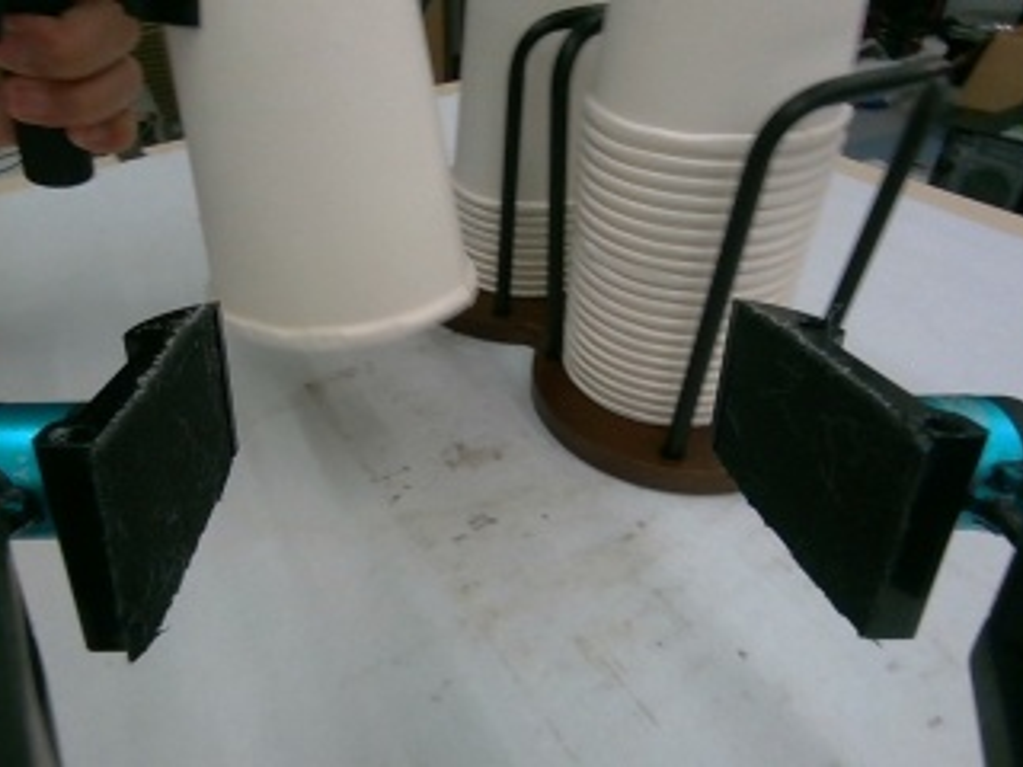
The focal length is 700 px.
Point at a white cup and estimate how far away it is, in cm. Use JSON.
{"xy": [340, 270], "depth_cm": 16.4}
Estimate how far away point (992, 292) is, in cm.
32.0
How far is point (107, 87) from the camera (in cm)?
22.5
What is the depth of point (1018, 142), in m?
1.246
